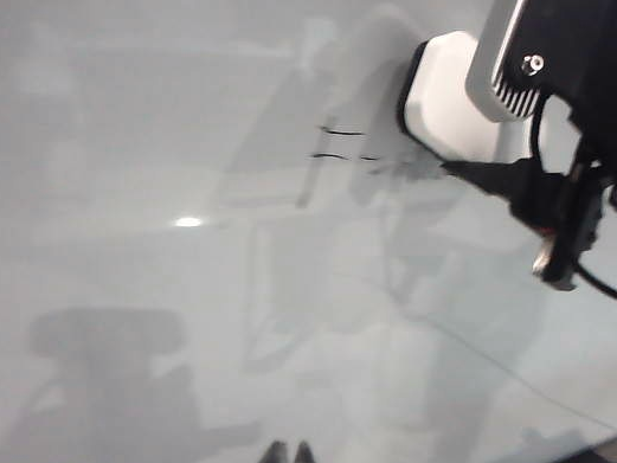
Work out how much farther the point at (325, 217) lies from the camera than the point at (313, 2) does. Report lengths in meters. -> 0.060
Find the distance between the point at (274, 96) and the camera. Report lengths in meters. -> 0.294
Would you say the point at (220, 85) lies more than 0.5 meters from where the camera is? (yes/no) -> no
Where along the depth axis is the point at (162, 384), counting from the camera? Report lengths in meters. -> 0.347
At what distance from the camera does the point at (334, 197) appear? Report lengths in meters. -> 0.337
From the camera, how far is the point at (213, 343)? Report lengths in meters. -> 0.349
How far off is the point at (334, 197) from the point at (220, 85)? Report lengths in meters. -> 0.098
